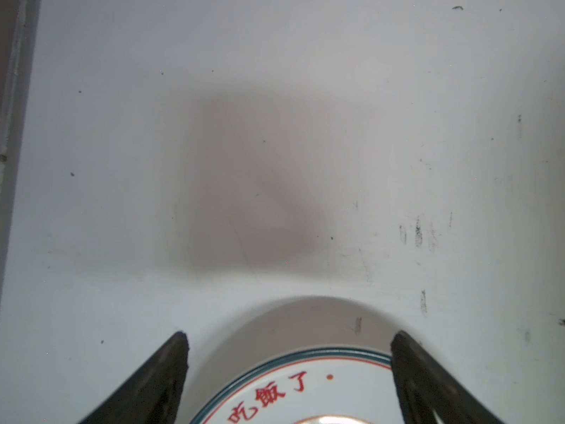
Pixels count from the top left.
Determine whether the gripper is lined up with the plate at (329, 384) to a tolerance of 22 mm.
nope

